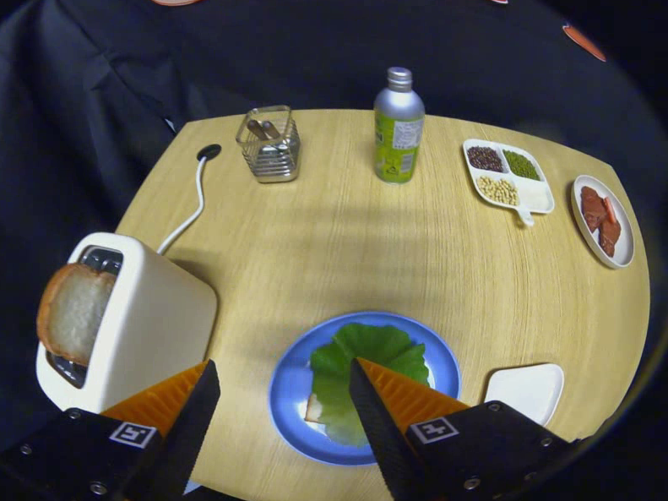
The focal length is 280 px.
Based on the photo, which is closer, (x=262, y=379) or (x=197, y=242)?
(x=262, y=379)

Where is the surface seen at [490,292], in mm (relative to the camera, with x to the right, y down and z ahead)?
(208, 61, 319)

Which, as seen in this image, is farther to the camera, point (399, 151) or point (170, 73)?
point (170, 73)

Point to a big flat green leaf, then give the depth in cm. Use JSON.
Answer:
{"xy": [365, 348], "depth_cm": 28.1}

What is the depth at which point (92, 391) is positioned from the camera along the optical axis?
0.135m

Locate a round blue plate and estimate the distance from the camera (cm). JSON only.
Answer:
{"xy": [289, 411], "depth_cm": 25.5}

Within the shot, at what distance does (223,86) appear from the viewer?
63.8 cm

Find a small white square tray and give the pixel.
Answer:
[529, 389]

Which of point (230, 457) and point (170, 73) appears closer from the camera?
point (230, 457)

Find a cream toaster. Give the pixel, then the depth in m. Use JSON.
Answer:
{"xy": [149, 327], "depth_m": 0.202}

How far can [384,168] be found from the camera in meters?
0.392

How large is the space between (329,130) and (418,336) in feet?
1.462

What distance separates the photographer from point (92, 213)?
24.07 inches

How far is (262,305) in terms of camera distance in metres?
0.337

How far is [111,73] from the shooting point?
0.437 meters

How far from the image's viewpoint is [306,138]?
1.627 feet

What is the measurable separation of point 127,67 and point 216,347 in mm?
900

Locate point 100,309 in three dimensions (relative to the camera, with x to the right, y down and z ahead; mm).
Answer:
(-192, 58, 166)

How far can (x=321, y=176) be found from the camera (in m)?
0.441

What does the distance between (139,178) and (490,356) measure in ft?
3.486

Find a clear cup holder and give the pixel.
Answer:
(269, 144)

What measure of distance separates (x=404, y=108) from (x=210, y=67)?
24.96 inches
